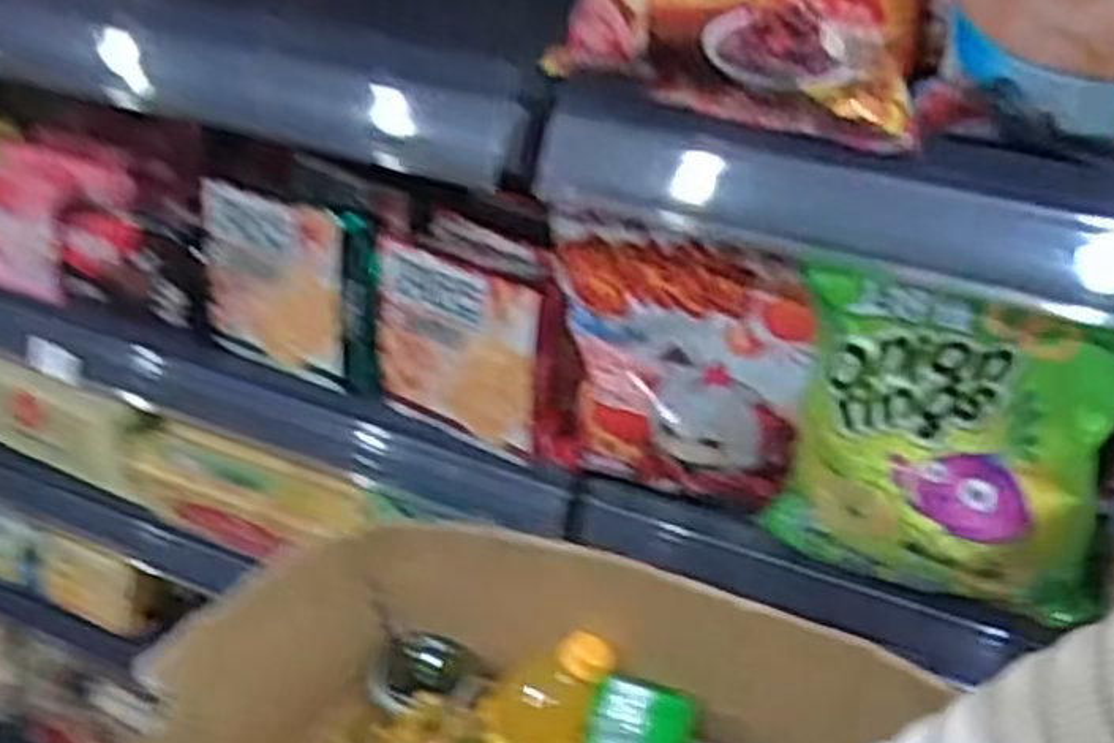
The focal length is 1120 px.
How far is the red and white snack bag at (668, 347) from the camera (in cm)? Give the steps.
Endpoints: (680, 231), (680, 497)
Physical size: about 14.5 cm
Size in the image = 497 - 231 = 266 px
Depth = focal length * physical size / size in the image = 1120 * 14.5 / 266 = 61.1 cm
